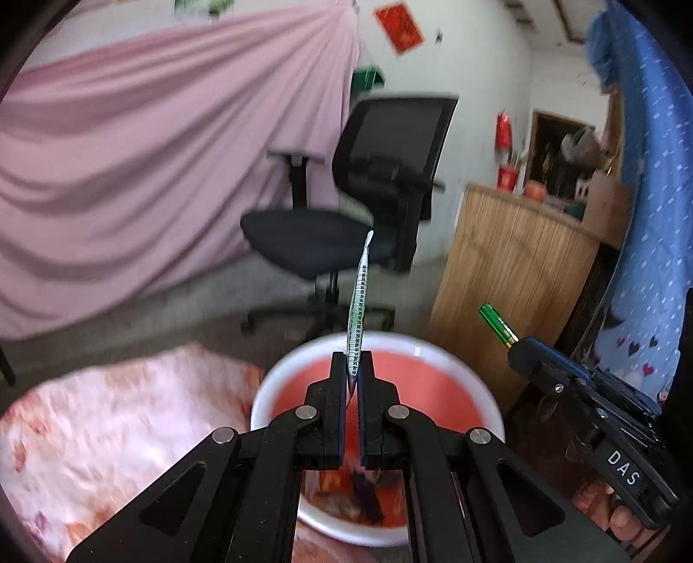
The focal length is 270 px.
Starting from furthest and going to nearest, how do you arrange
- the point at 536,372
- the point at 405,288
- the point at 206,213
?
1. the point at 405,288
2. the point at 206,213
3. the point at 536,372

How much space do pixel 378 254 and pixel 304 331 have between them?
0.586m

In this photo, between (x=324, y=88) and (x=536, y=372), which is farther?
(x=324, y=88)

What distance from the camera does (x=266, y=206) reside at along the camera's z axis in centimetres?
94.5

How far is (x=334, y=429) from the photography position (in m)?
0.071

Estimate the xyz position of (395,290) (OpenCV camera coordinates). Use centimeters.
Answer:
(27.6, -1.0, 151.7)

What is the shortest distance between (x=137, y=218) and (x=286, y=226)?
0.532 m

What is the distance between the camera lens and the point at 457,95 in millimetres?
1403

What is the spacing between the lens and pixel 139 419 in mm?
184

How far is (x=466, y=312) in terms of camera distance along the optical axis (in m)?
0.713

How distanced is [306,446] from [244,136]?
3.261ft

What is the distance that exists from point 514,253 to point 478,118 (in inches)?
73.56

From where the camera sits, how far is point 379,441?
6.7 cm

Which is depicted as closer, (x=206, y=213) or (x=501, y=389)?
(x=501, y=389)

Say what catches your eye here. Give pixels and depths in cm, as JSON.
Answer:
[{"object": "black office chair", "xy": [388, 208], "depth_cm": 88.4}]

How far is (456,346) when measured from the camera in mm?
762

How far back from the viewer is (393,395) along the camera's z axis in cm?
8.8

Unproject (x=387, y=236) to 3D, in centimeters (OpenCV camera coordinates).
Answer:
(11.1, -15.8, 73.1)
